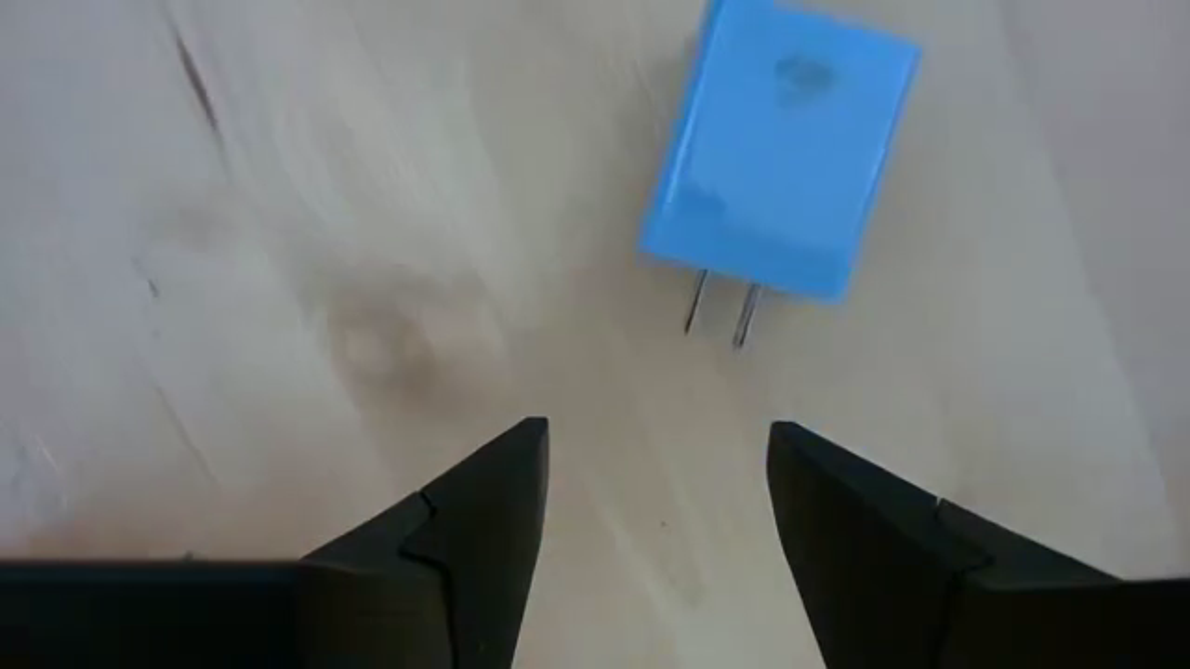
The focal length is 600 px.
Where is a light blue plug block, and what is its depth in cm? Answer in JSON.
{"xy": [781, 149], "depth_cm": 12.2}
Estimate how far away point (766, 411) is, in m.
0.159
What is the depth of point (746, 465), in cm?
16.1
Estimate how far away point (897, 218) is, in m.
0.151
